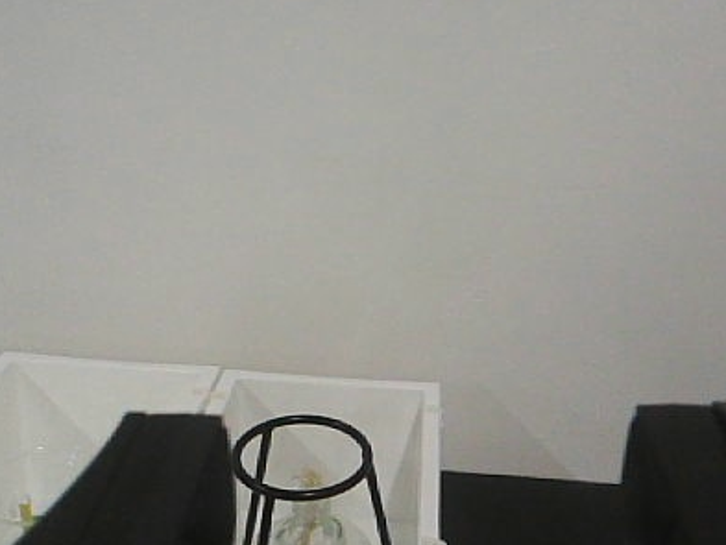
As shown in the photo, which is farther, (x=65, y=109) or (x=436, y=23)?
(x=65, y=109)

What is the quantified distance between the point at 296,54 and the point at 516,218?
0.20 metres

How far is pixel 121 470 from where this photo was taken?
0.10 meters

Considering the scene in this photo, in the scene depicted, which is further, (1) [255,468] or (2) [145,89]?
(2) [145,89]

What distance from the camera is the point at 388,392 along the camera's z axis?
661 mm

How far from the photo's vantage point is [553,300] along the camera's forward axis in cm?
69.7

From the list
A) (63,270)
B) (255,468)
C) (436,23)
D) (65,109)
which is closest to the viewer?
(255,468)

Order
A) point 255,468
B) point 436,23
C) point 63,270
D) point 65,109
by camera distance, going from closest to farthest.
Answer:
1. point 255,468
2. point 436,23
3. point 65,109
4. point 63,270

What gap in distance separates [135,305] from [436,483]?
30.0cm

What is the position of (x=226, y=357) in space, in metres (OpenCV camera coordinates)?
(-0.107, 0.067, 0.743)

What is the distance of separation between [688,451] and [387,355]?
630 millimetres

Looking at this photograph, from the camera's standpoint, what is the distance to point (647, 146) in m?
0.65

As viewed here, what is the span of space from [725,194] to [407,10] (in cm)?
26.6

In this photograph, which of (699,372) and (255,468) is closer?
(255,468)

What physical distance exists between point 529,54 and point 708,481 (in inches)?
22.34

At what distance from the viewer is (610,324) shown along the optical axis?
70.0 centimetres

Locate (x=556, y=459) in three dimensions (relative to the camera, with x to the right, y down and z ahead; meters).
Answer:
(0.159, 0.153, 0.750)

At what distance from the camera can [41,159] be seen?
0.69 metres

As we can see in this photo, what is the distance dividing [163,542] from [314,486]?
1.664 ft

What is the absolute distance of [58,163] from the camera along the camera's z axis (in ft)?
2.28

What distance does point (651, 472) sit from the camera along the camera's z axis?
0.10m

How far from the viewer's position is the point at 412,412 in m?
0.66

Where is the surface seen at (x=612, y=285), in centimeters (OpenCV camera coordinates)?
(19.0, 1.0, 68.8)
